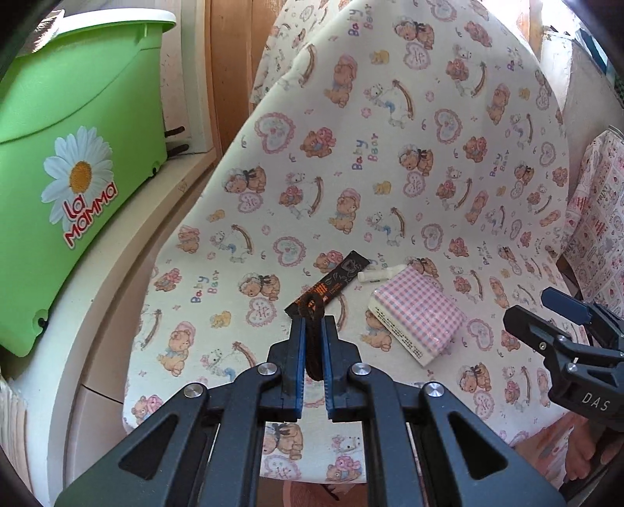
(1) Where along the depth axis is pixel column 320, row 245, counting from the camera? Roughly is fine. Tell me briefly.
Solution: I'd say 246 mm.
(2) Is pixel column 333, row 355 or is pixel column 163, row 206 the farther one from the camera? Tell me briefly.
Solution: Pixel column 163, row 206 is deeper.
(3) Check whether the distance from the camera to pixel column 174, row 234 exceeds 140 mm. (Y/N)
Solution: Y.
